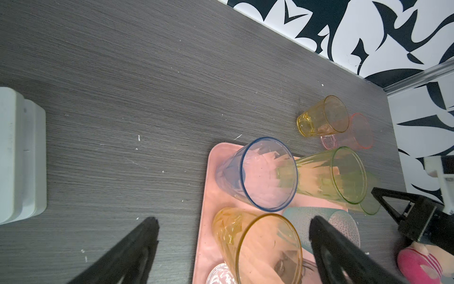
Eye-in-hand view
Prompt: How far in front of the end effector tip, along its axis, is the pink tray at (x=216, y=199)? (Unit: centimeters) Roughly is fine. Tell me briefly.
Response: About 15cm along the axis.

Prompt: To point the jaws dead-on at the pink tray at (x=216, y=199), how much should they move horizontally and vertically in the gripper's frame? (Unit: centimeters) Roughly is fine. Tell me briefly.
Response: Move 3cm to the left and 15cm down.

